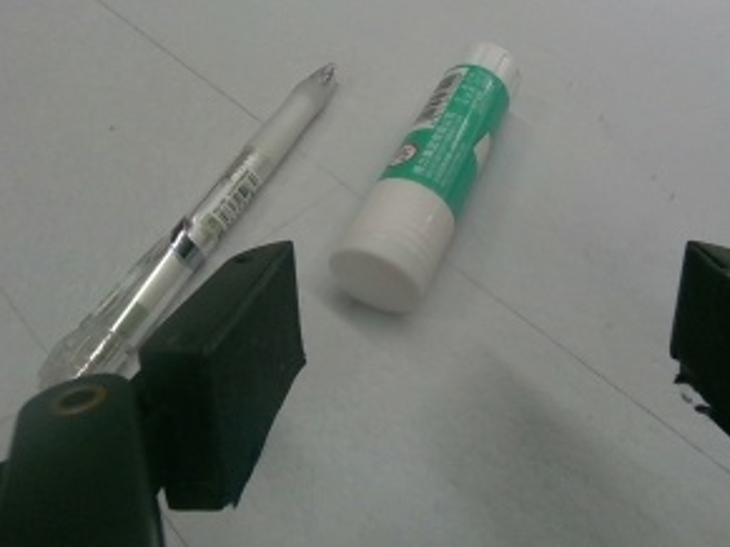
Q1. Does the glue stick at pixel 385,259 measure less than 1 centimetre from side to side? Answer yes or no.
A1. no

